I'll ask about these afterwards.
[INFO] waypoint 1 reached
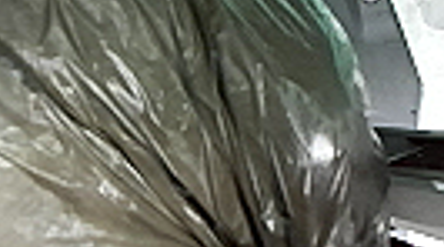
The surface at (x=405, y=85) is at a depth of 22.0in.
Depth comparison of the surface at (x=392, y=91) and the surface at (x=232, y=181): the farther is the surface at (x=392, y=91).
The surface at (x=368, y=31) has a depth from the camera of 21.1in.
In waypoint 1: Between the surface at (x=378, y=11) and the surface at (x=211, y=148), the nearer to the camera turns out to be the surface at (x=211, y=148).
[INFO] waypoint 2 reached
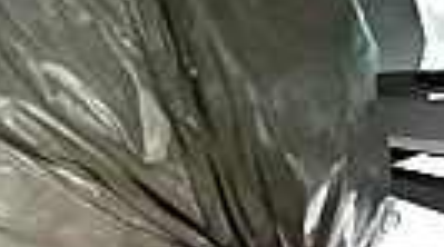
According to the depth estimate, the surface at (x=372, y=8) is 21.9in from the camera.
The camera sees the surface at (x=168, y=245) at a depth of 5.3in.
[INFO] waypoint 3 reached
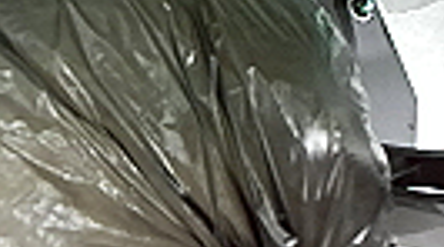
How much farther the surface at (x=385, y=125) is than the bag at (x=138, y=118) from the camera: 17.1in.
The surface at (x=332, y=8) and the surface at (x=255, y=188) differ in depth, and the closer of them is the surface at (x=255, y=188).
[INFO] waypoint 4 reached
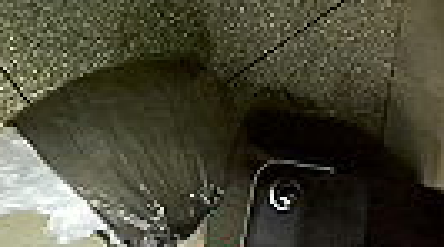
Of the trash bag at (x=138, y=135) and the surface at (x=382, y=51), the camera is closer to the trash bag at (x=138, y=135).
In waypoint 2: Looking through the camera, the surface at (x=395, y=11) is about 21.5in away.
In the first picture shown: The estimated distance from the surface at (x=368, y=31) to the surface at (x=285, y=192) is 19.7in.
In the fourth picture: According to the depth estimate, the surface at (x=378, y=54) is 35.9in from the camera.
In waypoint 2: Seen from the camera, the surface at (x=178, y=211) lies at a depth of 5.3in.
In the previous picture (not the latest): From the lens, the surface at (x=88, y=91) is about 5.2in away.
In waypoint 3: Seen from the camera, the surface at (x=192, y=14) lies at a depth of 5.8in.
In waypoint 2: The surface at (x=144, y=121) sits 5.3in from the camera.
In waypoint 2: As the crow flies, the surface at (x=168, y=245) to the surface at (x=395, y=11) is 22.9in.
